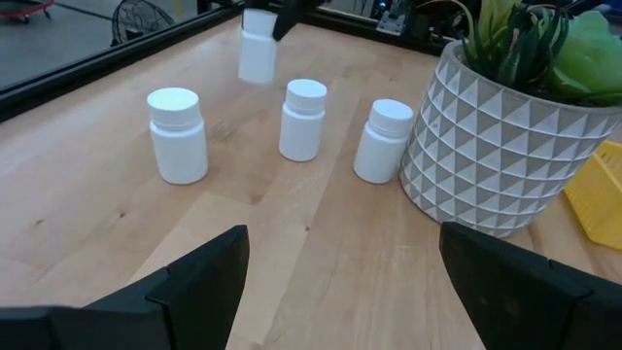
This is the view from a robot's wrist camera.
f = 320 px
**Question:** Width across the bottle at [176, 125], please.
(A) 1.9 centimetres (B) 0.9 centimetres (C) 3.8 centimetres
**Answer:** C

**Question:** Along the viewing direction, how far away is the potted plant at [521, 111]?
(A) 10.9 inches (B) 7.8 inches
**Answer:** B

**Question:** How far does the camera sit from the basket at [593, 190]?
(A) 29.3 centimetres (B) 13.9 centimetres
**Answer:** A

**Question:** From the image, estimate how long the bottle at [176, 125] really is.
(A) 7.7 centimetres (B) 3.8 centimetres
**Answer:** A

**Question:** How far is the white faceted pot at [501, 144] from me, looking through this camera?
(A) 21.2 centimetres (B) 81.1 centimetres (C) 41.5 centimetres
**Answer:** A

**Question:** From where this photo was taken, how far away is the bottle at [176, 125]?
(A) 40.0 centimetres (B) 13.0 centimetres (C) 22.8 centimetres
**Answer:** C

